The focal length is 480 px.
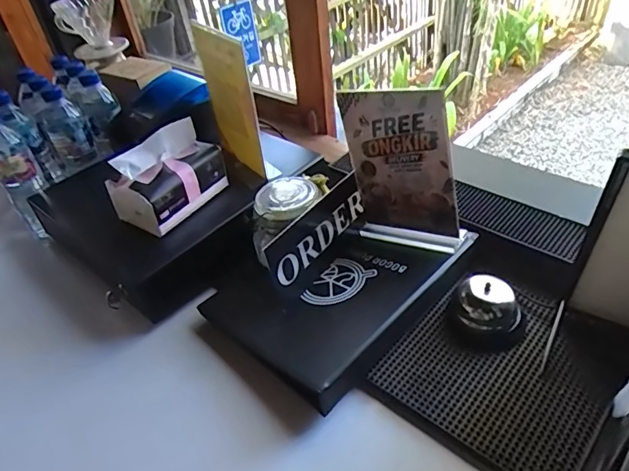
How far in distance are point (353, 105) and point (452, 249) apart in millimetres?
231

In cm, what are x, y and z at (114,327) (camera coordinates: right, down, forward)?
(-28.5, 13.2, 68.9)

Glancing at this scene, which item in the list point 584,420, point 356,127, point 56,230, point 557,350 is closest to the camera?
point 584,420

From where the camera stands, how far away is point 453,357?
1.929 feet

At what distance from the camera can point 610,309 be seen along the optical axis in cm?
53.6

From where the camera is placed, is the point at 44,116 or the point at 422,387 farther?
the point at 44,116

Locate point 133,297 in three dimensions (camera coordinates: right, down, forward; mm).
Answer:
(-253, 87, 674)

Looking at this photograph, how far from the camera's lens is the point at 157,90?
777mm

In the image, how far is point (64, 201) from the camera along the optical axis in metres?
0.77

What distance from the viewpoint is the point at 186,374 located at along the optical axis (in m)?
0.68

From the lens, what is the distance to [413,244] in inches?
26.39

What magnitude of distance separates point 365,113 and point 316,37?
32.4 centimetres

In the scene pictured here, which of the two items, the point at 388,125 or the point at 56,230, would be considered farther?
the point at 56,230

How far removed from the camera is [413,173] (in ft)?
2.07

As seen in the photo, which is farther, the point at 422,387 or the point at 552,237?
the point at 552,237

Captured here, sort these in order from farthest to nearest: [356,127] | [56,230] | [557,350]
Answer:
[56,230]
[356,127]
[557,350]

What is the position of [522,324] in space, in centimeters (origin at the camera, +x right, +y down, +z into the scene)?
(25.8, 11.0, 59.8)

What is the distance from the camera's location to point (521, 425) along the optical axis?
516 mm

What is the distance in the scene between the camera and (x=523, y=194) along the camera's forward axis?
2.600ft

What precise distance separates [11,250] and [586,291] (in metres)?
0.88

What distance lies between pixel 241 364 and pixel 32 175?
446 millimetres

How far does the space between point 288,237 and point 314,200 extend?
7.7 cm

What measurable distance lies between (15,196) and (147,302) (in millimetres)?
338
